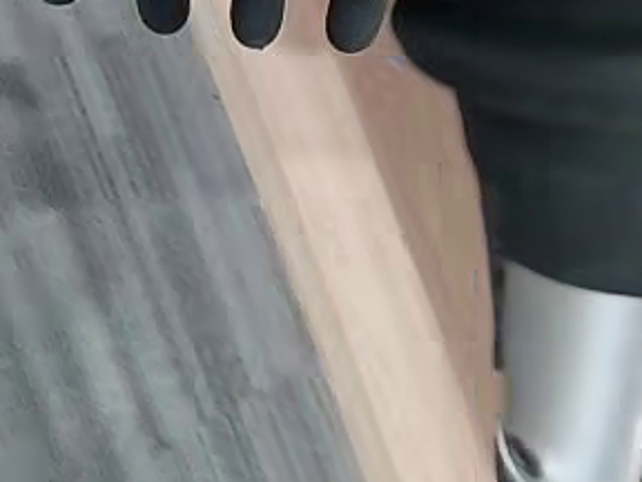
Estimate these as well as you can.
Operator: Which object has the greater depth, the spot at pixel x=32, y=342 or the spot at pixel x=455, y=427? Tell me briefly.
Robot: The spot at pixel x=455, y=427 is the farther one.
Operator: Where along the depth axis is the spot at pixel x=177, y=349, counting from the camera? Tell me briefly.
Robot: Somewhere near 67 cm.
Operator: What's the range from the camera to the spot at pixel x=226, y=246? Tell me briefly.
Robot: It's roughly 71 cm from the lens.
Operator: How far off is the spot at pixel x=105, y=139 from the spot at pixel x=455, y=427? Tell me briefly.
Robot: It's about 46 cm.
Operator: Kindly provide the distance between the spot at pixel x=226, y=246 and the spot at pixel x=177, y=349. Tell me briefly.
Robot: Estimated: 12 cm.
